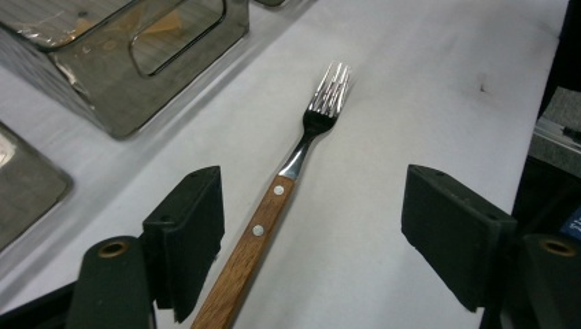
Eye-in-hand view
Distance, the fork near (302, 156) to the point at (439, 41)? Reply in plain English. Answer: Somewhere around 7 inches.
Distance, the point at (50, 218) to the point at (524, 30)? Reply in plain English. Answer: Somewhere around 17 inches.
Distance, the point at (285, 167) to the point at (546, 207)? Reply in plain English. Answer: Somewhere around 9 inches.
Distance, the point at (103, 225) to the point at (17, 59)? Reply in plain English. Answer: Somewhere around 5 inches.
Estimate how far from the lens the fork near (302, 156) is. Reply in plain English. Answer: Maybe 8 inches.
